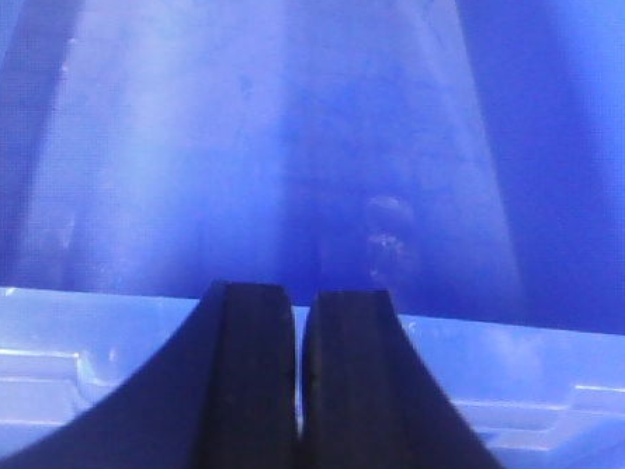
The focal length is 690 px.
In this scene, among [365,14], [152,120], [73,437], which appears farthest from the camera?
[365,14]

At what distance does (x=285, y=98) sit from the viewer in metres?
0.448

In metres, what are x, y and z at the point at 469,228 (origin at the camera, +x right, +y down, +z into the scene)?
(0.094, -0.004, 0.424)

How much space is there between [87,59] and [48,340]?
0.306 meters

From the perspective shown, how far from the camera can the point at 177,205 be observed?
15.11 inches

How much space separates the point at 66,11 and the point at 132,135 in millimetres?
111

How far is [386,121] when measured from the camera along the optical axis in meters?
0.457

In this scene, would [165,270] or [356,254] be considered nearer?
[165,270]

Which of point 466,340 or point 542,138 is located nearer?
point 466,340

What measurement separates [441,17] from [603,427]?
1.181 feet

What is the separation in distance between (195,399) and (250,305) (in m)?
0.028

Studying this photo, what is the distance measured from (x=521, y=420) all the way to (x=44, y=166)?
0.287 m

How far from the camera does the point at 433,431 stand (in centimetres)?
8.4

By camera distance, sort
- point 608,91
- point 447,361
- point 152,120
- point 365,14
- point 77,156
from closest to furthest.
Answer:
1. point 447,361
2. point 608,91
3. point 77,156
4. point 152,120
5. point 365,14

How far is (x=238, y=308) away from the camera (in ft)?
0.354

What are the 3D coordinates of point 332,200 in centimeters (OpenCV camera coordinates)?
(1.1, -2.0, 41.2)

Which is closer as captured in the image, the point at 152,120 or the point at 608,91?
the point at 608,91

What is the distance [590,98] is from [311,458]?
326 mm

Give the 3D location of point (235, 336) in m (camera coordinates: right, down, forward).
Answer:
(-0.011, 0.015, 0.101)

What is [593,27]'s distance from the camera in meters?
0.361

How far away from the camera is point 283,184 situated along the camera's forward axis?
1.343ft

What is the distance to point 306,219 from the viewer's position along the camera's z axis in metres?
0.400

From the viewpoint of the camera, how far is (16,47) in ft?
1.365
